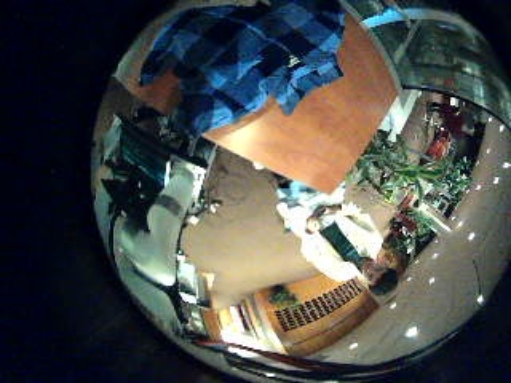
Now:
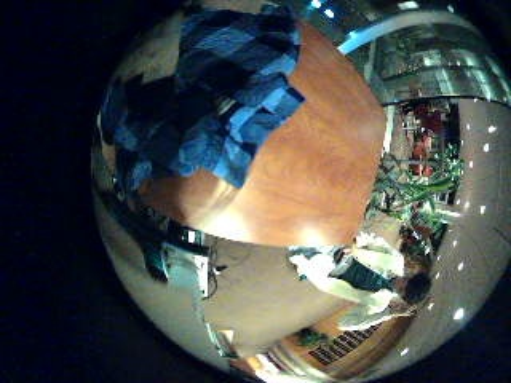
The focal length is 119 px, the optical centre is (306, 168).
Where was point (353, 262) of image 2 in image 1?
[333, 225]
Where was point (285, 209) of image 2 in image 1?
[274, 135]
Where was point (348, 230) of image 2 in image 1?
[330, 180]
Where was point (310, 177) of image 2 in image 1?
[300, 116]
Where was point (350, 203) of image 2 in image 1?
[336, 154]
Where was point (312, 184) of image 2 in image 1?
[301, 121]
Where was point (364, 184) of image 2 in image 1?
[355, 143]
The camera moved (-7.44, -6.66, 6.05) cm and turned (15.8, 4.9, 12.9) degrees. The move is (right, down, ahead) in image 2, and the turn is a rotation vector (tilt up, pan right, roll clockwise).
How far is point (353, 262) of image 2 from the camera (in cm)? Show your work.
Same point in image 1: (333, 225)
Lens distortion: too large to triangulate
Depth by eye: about 61.9 cm
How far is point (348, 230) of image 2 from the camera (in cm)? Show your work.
Same point in image 1: (330, 180)
Lens distortion: too large to triangulate
Depth by eye: about 38.9 cm
